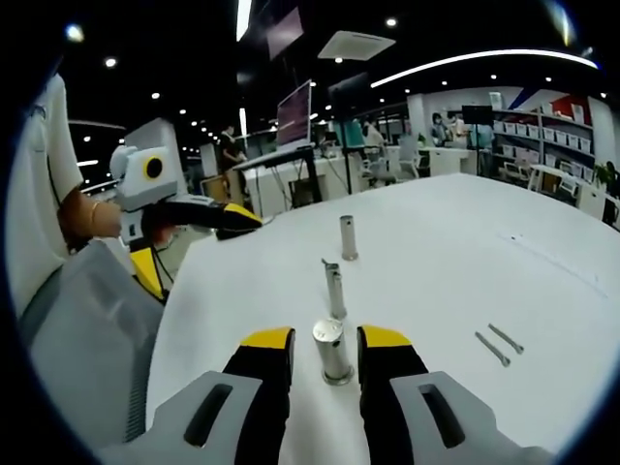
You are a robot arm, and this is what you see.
What's the depth of the spot at (190, 361) in this frame? Use feet. Format: JSON
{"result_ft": 0.5}
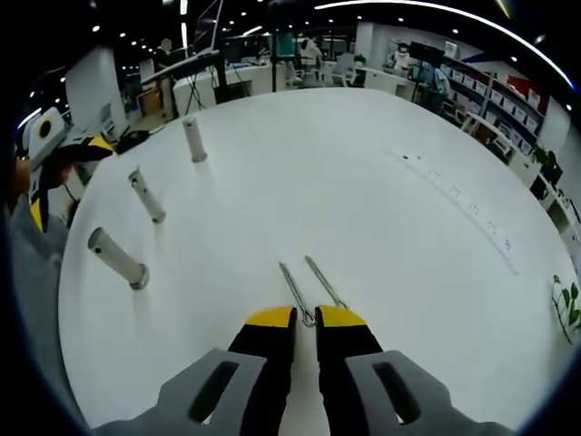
What's the depth of the spot at (412, 142) in this frame? Use feet. Format: JSON
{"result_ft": 1.0}
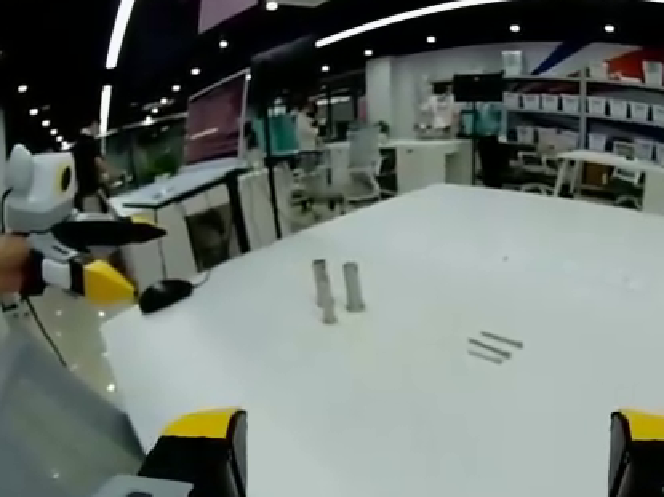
What's the depth of the spot at (504, 374) in this frame? Use feet. Format: JSON
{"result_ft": 0.9}
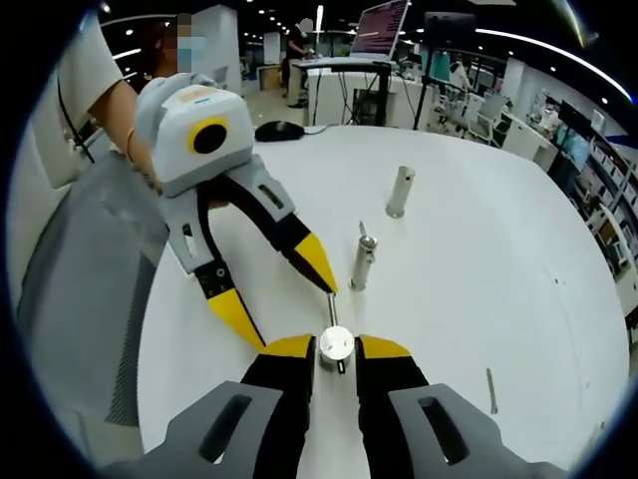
What's the depth of the spot at (178, 96) in this frame? Use feet. Format: JSON
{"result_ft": 0.3}
